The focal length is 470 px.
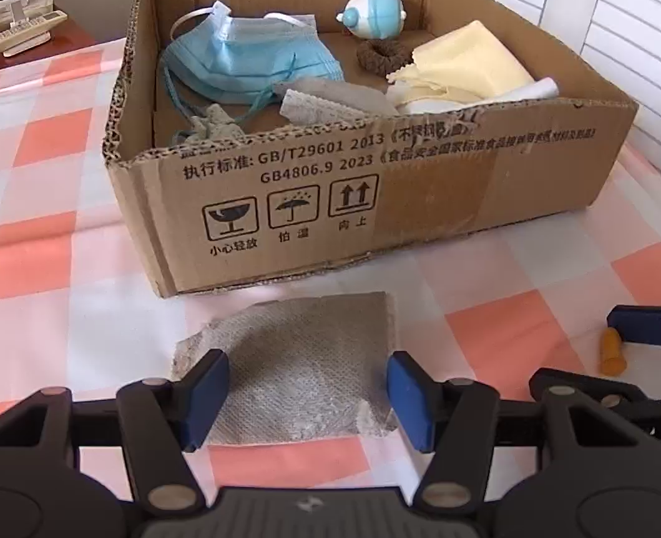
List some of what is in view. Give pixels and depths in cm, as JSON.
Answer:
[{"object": "yellow cloth", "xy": [465, 65], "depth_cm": 26.7}, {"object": "brown scrunchie", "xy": [382, 55], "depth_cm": 30.2}, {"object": "cardboard box", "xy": [440, 187], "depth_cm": 19.5}, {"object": "blue-white toy", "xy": [371, 15], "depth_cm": 32.7}, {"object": "grey folded cloth", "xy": [299, 362], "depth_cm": 14.8}]

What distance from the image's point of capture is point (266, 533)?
2.09 inches

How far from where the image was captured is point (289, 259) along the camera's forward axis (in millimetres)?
200

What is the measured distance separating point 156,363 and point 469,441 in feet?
0.46

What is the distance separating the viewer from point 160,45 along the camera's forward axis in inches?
12.89

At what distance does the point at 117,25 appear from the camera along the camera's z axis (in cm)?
82.2

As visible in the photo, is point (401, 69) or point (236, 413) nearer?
point (236, 413)

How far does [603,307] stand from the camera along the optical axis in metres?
0.21

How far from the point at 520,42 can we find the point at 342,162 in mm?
203

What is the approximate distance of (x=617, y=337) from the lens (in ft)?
0.63

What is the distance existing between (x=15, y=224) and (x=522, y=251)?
0.926 feet

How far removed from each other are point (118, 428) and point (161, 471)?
0.092 feet

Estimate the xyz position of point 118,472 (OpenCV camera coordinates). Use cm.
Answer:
(-7.7, 7.6, 14.7)

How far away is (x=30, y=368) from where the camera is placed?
0.559 feet

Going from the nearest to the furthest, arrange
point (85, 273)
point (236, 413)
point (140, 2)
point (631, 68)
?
point (236, 413), point (85, 273), point (140, 2), point (631, 68)

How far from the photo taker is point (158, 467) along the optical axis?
6.8 cm

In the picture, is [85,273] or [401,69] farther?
[401,69]

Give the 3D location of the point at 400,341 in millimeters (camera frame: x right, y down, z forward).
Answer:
(30, 31, 195)
